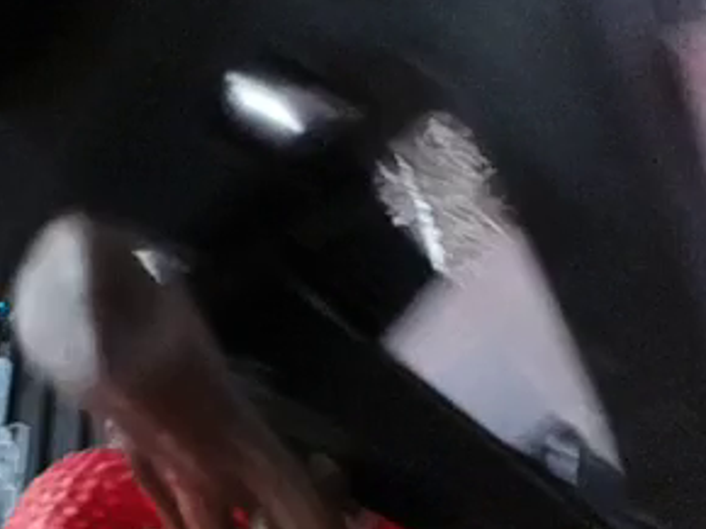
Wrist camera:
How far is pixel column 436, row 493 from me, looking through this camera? 7 cm
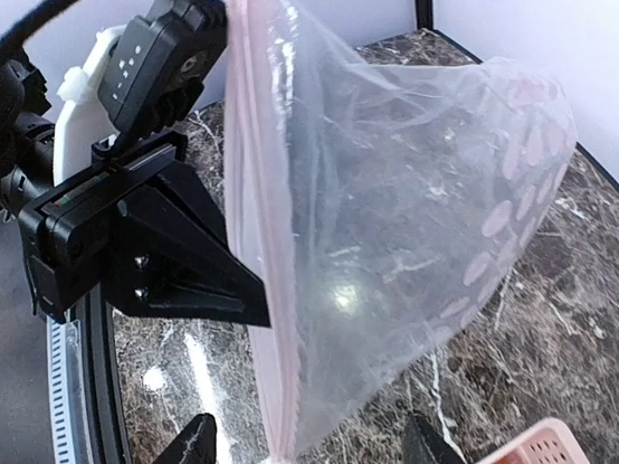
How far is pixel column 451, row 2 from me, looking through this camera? 64 cm
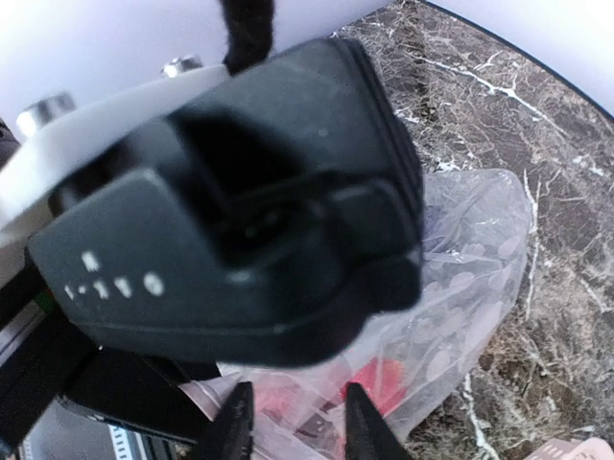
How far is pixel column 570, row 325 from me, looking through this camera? 23 cm
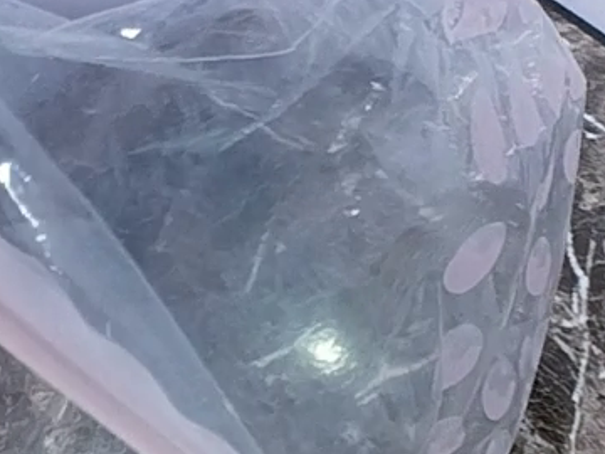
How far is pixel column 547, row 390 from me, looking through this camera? 31 cm
